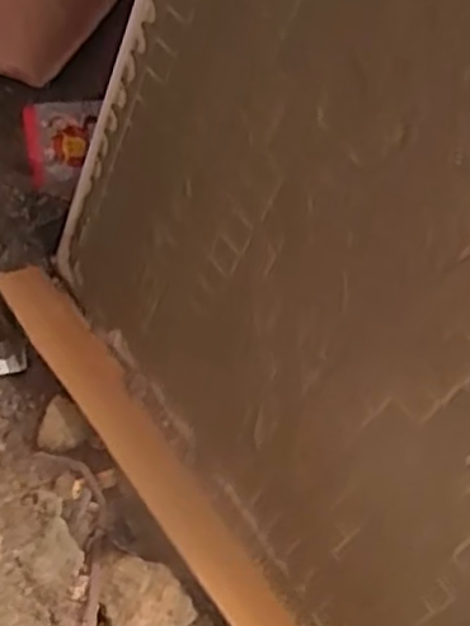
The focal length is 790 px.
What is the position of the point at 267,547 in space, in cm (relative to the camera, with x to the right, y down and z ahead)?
(2.7, 19.4, 63.8)

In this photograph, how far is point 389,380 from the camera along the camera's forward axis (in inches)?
19.44

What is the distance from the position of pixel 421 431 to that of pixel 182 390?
0.819 feet

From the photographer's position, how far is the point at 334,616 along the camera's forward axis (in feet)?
1.957

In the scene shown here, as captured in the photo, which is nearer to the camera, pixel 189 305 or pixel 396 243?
pixel 396 243

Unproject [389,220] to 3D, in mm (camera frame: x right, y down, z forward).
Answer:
(91, -54, 468)

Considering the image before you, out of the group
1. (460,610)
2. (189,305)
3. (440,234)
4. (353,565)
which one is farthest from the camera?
(189,305)

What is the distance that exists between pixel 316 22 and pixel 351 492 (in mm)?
306

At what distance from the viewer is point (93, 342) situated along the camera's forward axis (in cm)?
71.3

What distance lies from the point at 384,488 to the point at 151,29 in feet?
1.153

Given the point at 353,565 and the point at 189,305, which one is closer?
the point at 353,565

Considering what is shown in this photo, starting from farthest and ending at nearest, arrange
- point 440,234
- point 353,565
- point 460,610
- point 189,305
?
point 189,305 → point 353,565 → point 460,610 → point 440,234

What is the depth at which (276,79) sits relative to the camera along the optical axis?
1.621ft

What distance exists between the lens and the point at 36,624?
0.592 m

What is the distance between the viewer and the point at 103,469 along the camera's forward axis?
677 millimetres

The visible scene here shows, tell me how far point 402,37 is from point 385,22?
0.044 feet

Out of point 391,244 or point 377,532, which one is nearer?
point 391,244

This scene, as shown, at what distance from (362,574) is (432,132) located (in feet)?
1.030

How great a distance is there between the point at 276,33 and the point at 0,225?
403 millimetres

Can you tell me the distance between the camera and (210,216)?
1.876 ft

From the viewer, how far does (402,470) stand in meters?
0.508

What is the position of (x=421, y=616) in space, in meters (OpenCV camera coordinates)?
(0.127, 0.207, 0.527)

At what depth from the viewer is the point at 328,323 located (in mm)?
523
